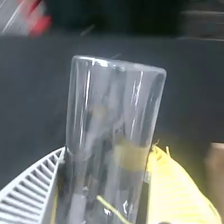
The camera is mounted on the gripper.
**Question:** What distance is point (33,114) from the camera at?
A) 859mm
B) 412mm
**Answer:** B)

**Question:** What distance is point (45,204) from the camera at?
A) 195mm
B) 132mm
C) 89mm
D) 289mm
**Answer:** C)

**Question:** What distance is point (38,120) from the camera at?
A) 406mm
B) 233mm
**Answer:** A)

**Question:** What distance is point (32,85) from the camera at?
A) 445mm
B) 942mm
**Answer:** A)

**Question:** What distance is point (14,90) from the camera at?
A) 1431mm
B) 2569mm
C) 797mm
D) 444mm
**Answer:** D)

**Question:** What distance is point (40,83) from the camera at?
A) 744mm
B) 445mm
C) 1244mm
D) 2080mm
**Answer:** B)

